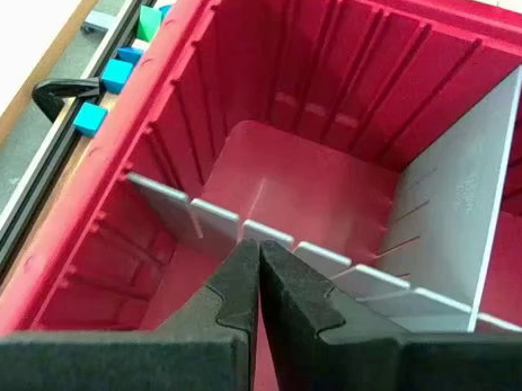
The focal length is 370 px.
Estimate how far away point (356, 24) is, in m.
0.25
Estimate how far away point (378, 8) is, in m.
0.24
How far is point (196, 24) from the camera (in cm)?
24.2
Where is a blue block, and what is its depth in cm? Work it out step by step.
Position in the image: (91, 114)
Edge pixels: (82, 133), (96, 105)
Size in pixels = sqrt((96 - 82)^2 + (133 - 105)^2) = 31 px
True size: about 3.6 cm
Distance = focal length * true size / size in pixels = 370 * 3.6 / 31 = 43.0 cm
